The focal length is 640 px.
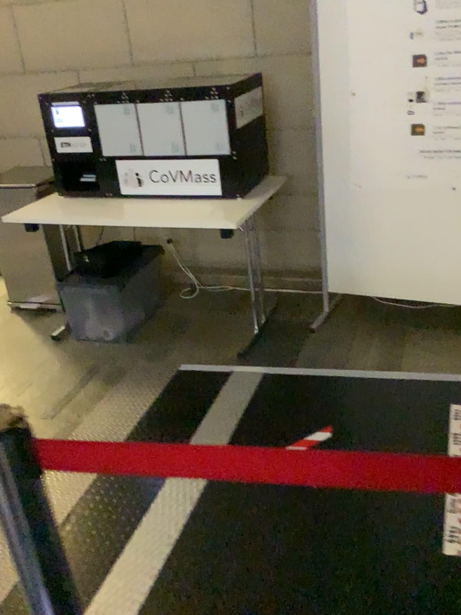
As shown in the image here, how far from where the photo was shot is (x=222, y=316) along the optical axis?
3488 mm

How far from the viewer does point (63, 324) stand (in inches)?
138

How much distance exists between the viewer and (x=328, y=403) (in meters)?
2.50

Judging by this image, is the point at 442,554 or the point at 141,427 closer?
the point at 442,554

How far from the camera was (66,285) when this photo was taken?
3.33 metres

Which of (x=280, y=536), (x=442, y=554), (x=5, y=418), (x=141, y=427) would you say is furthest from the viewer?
(x=141, y=427)

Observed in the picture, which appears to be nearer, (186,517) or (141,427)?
(186,517)

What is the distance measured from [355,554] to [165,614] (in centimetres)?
55

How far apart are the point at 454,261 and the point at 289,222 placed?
3.96 ft

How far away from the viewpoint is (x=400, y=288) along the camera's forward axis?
3124 millimetres

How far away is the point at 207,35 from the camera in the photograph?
3.54 meters

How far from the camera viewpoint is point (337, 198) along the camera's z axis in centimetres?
308

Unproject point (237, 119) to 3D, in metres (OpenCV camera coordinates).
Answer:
(0.04, -0.90, 3.03)

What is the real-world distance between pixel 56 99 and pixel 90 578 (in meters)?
2.20

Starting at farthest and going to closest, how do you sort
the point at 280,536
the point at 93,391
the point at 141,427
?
the point at 93,391 > the point at 141,427 > the point at 280,536

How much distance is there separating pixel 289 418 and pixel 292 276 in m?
1.49

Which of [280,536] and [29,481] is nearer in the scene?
[29,481]

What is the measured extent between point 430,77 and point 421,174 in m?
0.42

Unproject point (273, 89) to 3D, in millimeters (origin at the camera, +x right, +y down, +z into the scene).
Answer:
(245, -1225, 3540)

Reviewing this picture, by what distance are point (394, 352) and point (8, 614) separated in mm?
1865

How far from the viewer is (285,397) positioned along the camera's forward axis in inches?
102

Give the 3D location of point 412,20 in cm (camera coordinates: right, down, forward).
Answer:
(75, -118, 258)

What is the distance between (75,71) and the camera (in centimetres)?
389
